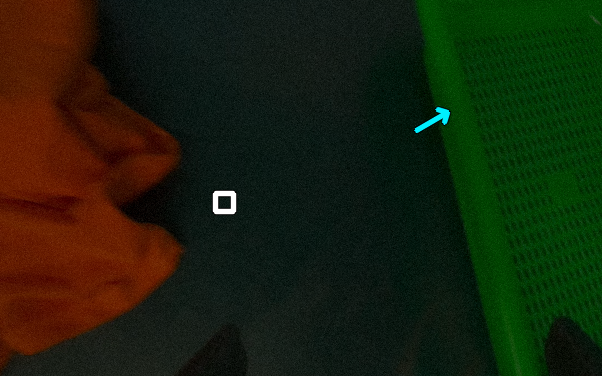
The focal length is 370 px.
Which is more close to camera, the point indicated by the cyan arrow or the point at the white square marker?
point indicated by the cyan arrow

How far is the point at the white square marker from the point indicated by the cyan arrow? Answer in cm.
16.9

